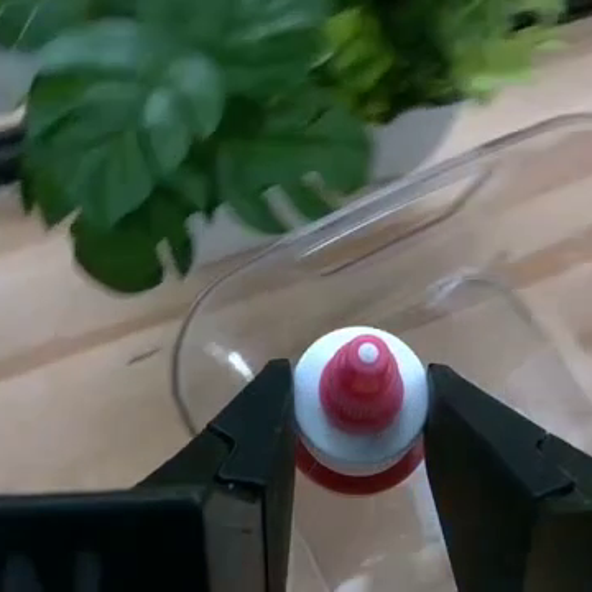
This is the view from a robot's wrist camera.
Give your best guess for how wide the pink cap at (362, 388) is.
0.6 in
